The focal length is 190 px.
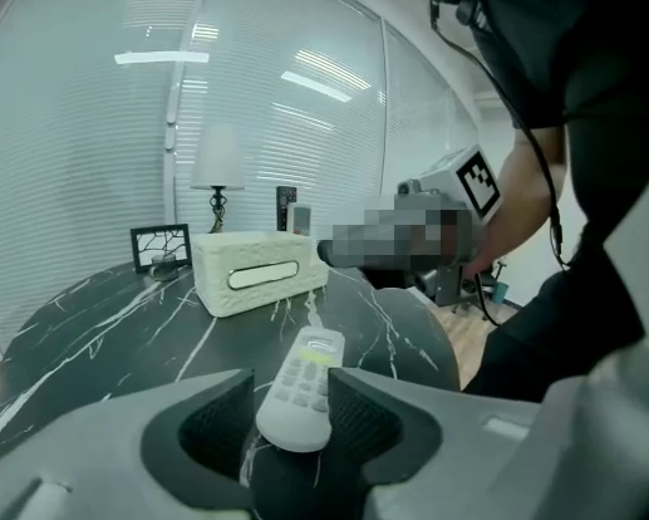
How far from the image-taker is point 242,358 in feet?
0.556

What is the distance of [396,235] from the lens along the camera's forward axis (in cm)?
15.8

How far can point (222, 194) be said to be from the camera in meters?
0.641

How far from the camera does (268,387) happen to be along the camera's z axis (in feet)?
0.464

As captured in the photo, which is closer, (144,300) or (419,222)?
(419,222)

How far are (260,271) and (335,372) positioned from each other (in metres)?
0.208

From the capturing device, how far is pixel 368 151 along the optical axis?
3.345 ft

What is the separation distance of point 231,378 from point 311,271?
0.924 feet

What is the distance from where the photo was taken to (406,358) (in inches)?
8.01

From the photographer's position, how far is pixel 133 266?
366 mm

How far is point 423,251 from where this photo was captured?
0.528 ft

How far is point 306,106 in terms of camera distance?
2.446ft

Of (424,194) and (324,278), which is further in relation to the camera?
(324,278)

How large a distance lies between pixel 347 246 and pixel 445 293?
0.122m

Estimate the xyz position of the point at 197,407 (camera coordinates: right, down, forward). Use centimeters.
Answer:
(-4.2, 5.0, 4.4)

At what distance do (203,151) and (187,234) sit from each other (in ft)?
0.743

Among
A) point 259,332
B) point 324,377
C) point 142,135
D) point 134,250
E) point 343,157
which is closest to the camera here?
point 324,377

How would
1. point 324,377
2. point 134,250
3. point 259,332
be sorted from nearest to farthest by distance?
1. point 324,377
2. point 259,332
3. point 134,250

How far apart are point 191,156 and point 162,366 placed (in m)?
0.699

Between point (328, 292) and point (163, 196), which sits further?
point (163, 196)

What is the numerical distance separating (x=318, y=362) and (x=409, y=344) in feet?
0.462

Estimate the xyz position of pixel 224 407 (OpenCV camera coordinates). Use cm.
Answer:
(-4.0, 6.2, 5.8)

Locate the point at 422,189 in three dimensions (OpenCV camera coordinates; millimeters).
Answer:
(107, -78, 196)
